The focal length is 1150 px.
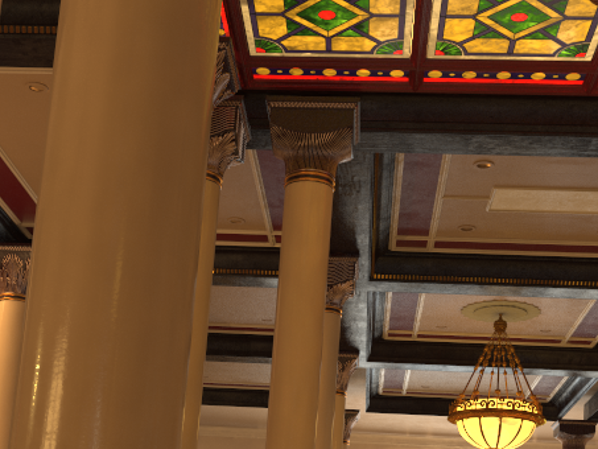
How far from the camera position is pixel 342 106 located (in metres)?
8.39

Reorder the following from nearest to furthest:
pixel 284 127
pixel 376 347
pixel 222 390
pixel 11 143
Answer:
pixel 284 127, pixel 11 143, pixel 376 347, pixel 222 390

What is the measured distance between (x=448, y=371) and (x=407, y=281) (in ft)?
18.2

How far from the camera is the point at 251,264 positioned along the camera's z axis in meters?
12.5

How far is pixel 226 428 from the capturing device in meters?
24.1

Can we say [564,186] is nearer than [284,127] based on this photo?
No

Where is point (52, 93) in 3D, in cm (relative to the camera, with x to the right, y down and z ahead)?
(-53, -27, 249)

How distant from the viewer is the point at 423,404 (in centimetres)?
1941

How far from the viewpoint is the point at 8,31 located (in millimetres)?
7839

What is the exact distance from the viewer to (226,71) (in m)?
7.89

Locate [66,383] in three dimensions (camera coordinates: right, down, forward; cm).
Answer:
(-44, 30, 218)

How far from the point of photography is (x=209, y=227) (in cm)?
835

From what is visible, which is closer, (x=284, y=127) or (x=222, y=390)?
(x=284, y=127)

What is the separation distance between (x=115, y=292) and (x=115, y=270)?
46 mm

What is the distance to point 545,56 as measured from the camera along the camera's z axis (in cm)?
830

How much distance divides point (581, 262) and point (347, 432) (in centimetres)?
800

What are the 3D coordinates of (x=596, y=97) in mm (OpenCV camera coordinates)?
(2166, -906, 8769)

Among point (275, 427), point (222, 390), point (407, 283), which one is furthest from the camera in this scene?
point (222, 390)

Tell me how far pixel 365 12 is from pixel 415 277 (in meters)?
4.98

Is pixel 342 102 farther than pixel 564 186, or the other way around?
pixel 564 186

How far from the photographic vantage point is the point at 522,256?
12.3m

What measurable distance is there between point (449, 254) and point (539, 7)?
4.89 m

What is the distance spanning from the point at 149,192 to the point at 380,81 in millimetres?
6567
